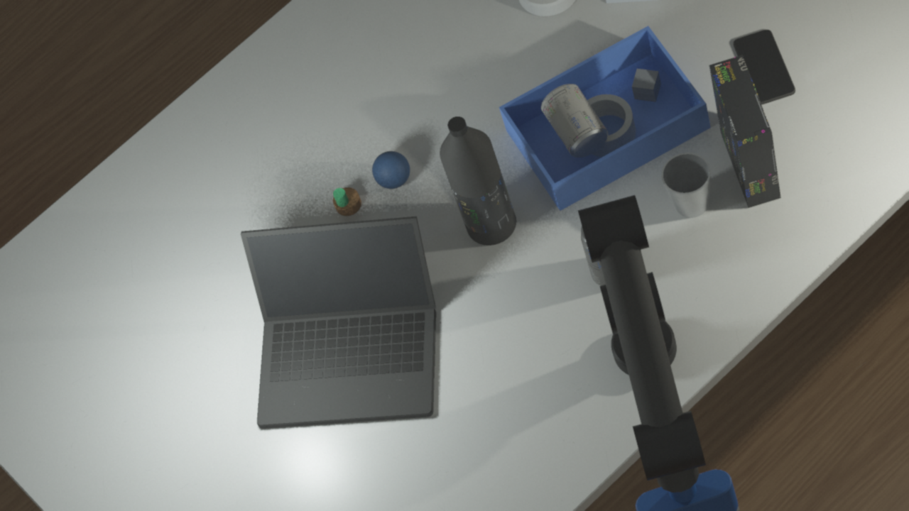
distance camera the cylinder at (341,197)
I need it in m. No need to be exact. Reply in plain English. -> Estimated at 3.9 meters.
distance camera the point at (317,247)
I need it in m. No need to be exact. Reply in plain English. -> Estimated at 3.8 meters.
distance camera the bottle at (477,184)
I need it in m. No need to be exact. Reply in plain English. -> Estimated at 3.7 meters.
